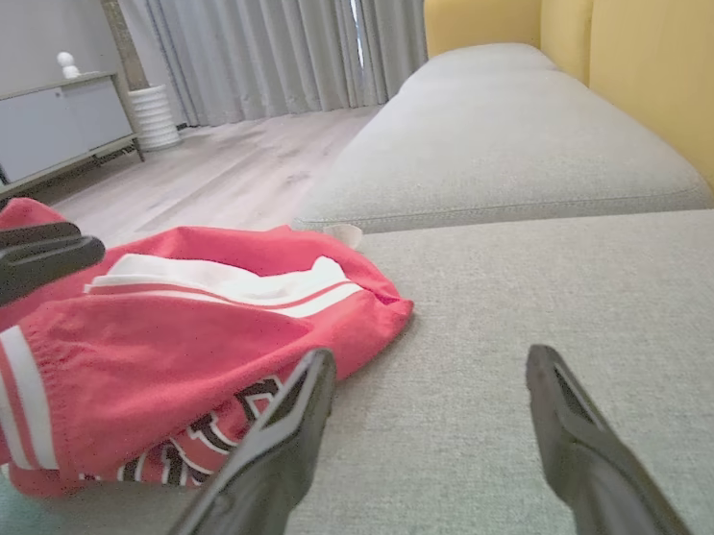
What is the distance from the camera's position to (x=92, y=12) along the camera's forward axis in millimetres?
3228

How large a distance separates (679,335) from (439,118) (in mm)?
733

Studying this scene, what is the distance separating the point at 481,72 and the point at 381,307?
1344 mm

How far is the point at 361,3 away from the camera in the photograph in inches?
133.28

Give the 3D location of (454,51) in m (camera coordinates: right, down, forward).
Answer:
(0.481, -1.054, 2.397)

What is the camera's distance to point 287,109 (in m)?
3.818

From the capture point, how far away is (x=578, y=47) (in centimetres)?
143.7

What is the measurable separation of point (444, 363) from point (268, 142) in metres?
2.875

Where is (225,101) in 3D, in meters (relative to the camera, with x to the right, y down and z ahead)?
(-0.973, -1.241, 3.896)

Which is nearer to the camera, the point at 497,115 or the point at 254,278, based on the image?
the point at 254,278

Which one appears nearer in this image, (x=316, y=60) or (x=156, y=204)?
(x=156, y=204)

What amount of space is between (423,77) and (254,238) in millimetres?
1496

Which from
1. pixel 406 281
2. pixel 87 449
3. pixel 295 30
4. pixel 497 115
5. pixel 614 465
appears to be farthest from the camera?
pixel 295 30

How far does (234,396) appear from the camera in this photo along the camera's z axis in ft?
0.645

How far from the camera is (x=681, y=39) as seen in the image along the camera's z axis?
0.682 metres

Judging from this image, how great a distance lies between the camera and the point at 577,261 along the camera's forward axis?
308mm

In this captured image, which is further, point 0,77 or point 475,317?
point 0,77

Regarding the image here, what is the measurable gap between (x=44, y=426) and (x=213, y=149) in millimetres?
3056

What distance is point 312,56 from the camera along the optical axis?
3603 millimetres

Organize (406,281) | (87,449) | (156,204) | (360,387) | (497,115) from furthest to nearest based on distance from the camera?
1. (156,204)
2. (497,115)
3. (406,281)
4. (360,387)
5. (87,449)

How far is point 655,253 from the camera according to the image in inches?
11.87

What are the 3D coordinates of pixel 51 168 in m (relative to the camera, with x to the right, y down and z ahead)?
(-1.402, -0.448, 2.433)

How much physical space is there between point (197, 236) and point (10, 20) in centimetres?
309.6
